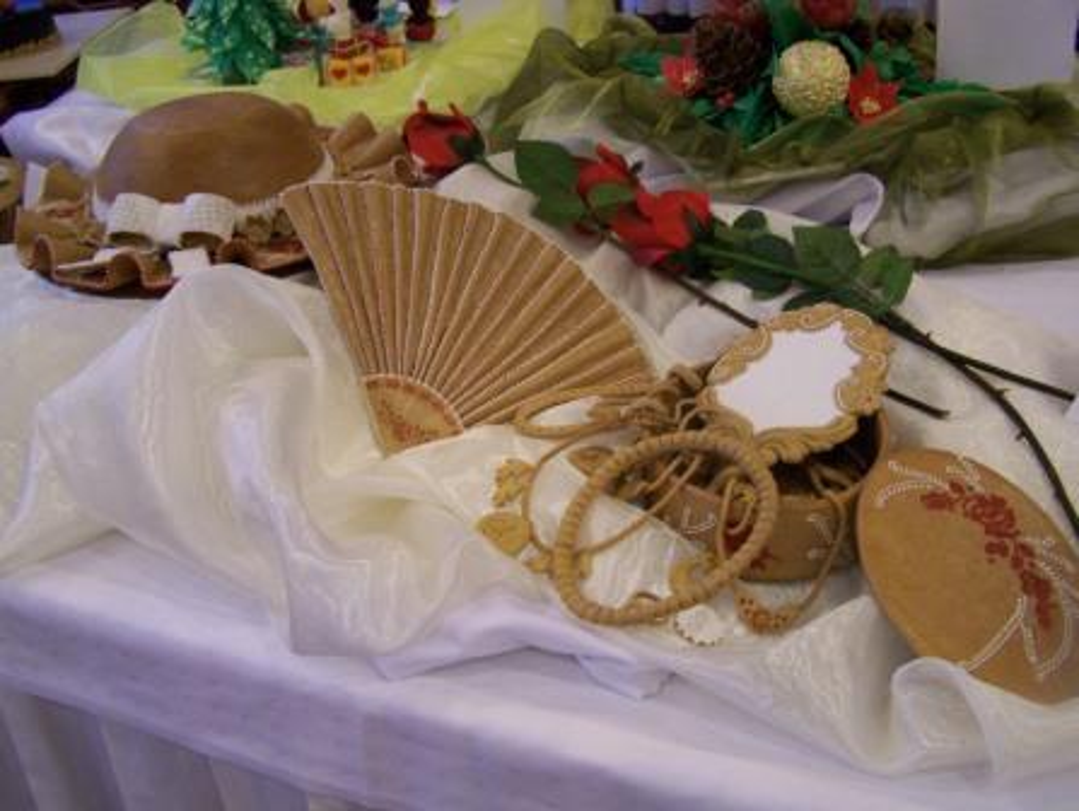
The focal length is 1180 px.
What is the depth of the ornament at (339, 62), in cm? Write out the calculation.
Opposite edges: (340, 41), (337, 84)
Actual size ≈ 5.1 cm
Size in pixels = √((340 - 337)² + (84 - 41)²) = 43 px
Depth = focal length × actual size / size in pixels = 1180 × 5.1 / 43 = 140.0 cm
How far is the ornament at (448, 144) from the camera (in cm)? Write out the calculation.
Opposite edges: (419, 101), (463, 165)
Actual size ≈ 6.5 cm
Size in pixels = √((463 - 419)² + (165 - 101)²) = 78 px
Depth = focal length × actual size / size in pixels = 1180 × 6.5 / 78 = 98.3 cm
